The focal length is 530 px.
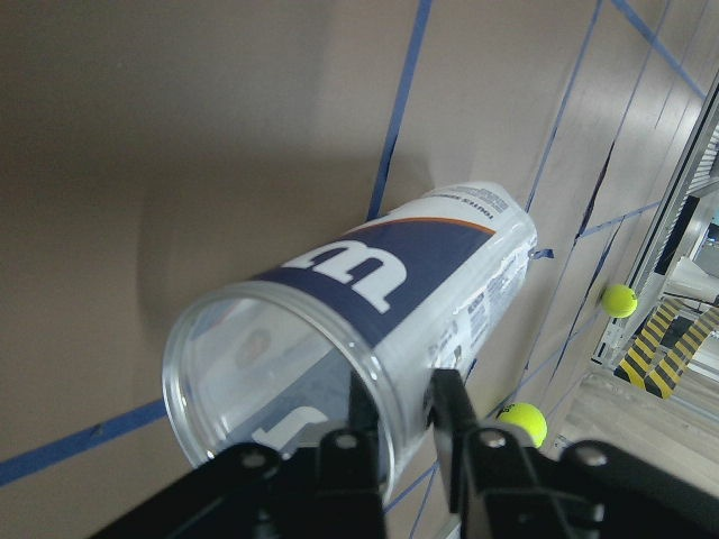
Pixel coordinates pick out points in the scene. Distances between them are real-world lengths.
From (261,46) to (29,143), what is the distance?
8.0 centimetres

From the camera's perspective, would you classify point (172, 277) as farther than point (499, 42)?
No

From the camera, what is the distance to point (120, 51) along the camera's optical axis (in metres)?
0.144

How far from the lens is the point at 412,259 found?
0.181 metres

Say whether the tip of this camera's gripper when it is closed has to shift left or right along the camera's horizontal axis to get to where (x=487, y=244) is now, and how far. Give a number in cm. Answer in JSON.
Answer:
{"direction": "right", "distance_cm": 3.8}

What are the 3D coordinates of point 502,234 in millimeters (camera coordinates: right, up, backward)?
(61, 15, -237)

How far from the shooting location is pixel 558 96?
0.423 meters

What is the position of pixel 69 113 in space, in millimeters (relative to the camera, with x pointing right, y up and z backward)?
(-80, 41, -141)

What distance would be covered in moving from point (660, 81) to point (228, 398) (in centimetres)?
73.5

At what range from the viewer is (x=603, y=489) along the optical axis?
0.096 meters

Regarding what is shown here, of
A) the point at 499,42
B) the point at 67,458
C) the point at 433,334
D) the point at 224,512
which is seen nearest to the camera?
the point at 224,512

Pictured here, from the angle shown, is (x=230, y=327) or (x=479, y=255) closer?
(x=230, y=327)

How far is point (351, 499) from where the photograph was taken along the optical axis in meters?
0.085

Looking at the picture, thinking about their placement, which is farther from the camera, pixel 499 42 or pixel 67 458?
pixel 499 42

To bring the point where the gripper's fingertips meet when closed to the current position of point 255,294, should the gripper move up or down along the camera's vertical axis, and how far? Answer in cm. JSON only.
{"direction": "up", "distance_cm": 3.1}

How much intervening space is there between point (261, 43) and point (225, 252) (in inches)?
3.07

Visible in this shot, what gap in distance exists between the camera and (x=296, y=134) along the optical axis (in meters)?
0.210

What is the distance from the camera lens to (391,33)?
23.1 cm

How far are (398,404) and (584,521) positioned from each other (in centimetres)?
5.5

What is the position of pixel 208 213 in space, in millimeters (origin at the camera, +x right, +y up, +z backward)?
(-58, 20, -192)

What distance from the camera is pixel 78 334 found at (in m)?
0.170

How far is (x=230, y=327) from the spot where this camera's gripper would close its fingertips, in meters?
0.065

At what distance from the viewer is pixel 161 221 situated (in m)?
0.177

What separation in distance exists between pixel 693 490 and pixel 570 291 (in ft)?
2.425

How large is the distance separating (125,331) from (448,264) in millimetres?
117

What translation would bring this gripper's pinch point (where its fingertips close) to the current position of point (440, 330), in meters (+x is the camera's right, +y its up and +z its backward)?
(0.012, 0.018, -0.009)

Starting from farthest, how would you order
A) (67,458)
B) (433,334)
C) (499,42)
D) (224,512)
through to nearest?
1. (499,42)
2. (67,458)
3. (433,334)
4. (224,512)
